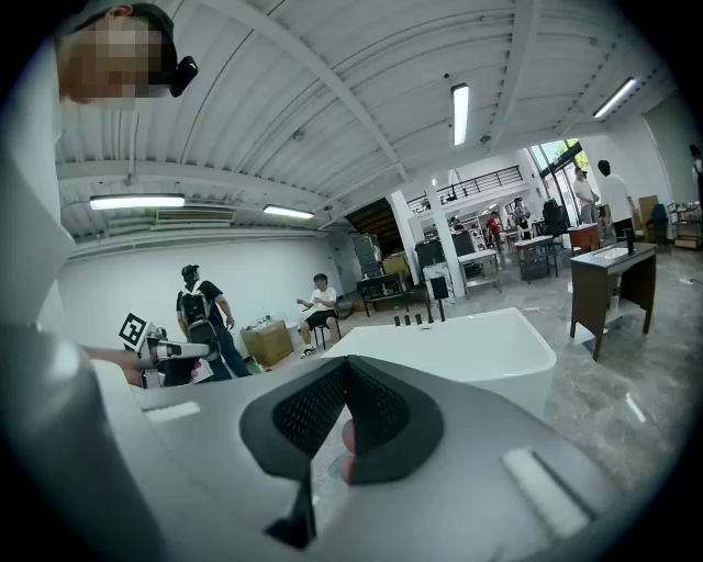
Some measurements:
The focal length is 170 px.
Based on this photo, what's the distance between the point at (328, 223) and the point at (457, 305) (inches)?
Roughly 164.8in
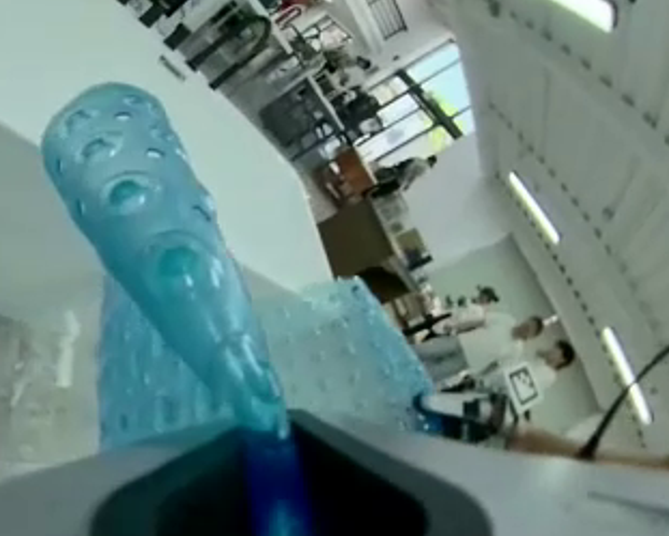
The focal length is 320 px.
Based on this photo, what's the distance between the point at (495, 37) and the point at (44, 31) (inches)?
Roughly 202.0in
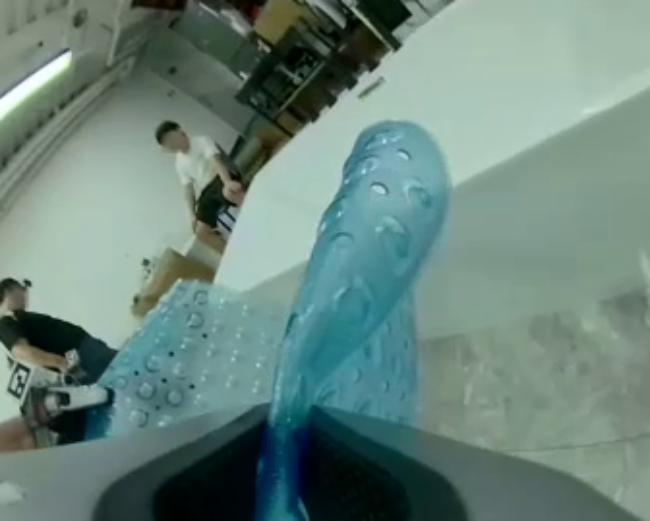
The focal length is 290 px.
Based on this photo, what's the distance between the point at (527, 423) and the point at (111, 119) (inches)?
Roughly 234.8in
